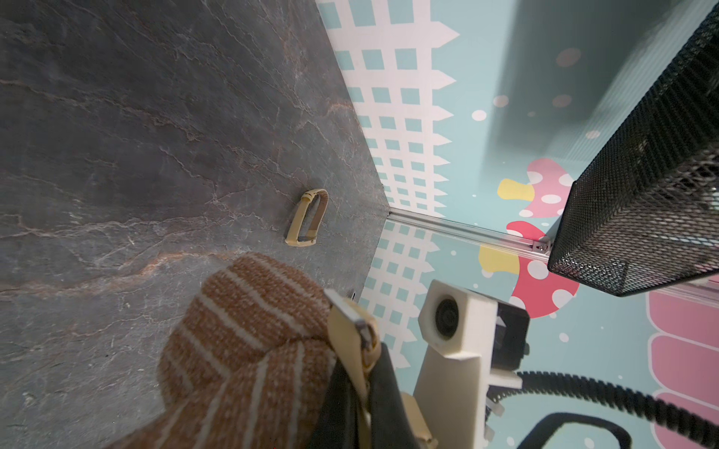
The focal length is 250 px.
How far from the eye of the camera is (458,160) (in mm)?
501

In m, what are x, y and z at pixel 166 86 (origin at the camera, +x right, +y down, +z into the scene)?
(-0.137, -0.086, 0.175)

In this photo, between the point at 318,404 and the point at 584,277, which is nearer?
the point at 318,404

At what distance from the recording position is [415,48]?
33.7cm

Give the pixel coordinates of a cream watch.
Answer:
(352, 330)

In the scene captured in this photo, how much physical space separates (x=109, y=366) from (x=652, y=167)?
0.421 meters

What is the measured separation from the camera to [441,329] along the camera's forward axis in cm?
13.8

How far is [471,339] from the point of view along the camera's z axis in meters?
0.122

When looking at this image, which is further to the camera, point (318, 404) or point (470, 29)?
point (470, 29)

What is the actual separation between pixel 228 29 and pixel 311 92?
0.387ft

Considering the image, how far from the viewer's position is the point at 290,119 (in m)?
0.292

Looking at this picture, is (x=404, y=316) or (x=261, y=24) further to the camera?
(x=404, y=316)

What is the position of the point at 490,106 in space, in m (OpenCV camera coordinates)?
(0.190, -0.156, 0.372)

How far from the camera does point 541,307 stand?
616 mm

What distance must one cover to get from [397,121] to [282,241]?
29.3 centimetres

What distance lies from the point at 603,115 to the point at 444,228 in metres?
0.449

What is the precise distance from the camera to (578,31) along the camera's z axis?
0.262 m

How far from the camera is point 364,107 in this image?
1.514ft
